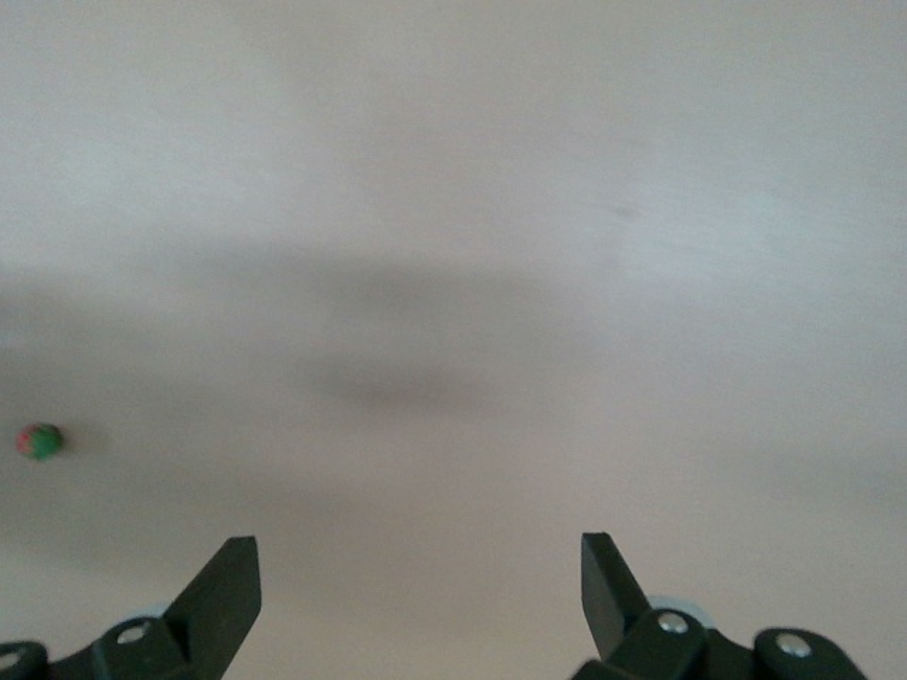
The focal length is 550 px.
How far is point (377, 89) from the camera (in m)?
0.40
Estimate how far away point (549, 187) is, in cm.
39.8
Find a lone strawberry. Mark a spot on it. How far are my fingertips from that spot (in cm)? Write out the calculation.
Where the fingertips would meet: at (421, 541), depth ≈ 16.4 cm
Lone strawberry: at (40, 441), depth ≈ 48.5 cm
Forward = object depth − fingertip depth = 48.5 − 16.4 = 32.1 cm
Right of the fingertips ≈ -36.1 cm
Down from the fingertips ≈ 2.9 cm
Total distance = √(forward² + right² + down²) = √(32.1² + (-36.1)² + 2.9²) = 48.4 cm
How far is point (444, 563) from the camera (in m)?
0.47
